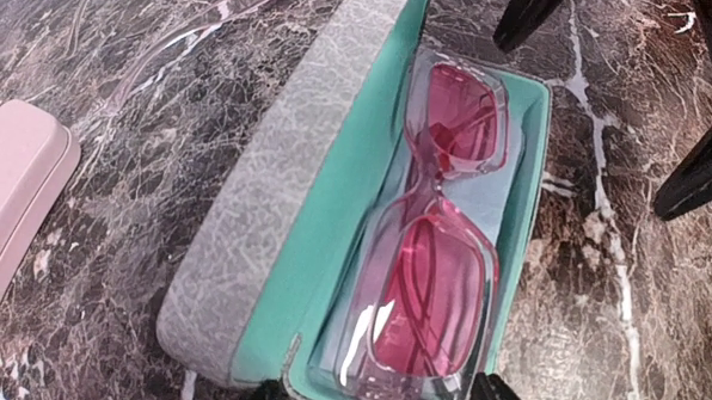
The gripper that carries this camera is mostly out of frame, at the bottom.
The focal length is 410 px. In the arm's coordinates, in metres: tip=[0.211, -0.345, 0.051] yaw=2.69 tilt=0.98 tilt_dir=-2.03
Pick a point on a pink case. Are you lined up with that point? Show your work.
Pink case: pixel (38, 148)
Going straight down, the gripper lands at: (381, 398)
Error right in the image ≈ -0.162 m
Error up in the image ≈ 0.091 m
Image right, in the arm's axes = (cos(yaw), sin(yaw)) = (cos(2.69), sin(2.69)) = (-0.900, 0.436)
Image up, in the arm's axes = (-sin(yaw), cos(yaw)) = (-0.436, -0.900)
Move = error right × image right + error up × image up = -0.162 × (-0.900, 0.436) + 0.091 × (-0.436, -0.900) = (0.106, -0.153) m
Goal = tip + move = (0.211, -0.345) + (0.106, -0.153) = (0.317, -0.498) m
Length of the move = √(0.106² + (-0.153)²) = 0.186 m
Lined up (within 0.02 m)? 0.186 ≥ 0.02, so no
